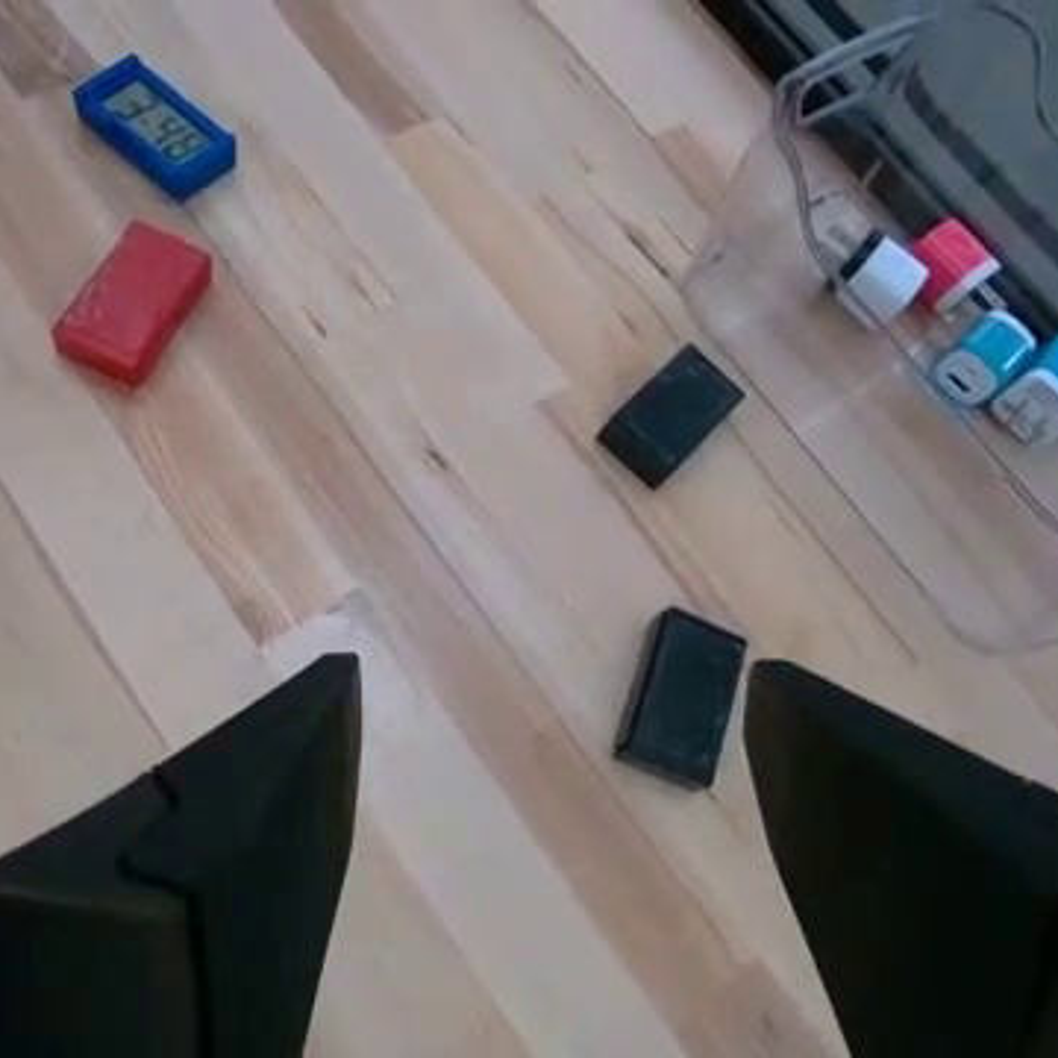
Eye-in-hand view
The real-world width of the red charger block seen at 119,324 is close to 37 mm.
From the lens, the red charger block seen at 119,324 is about 364 mm away.
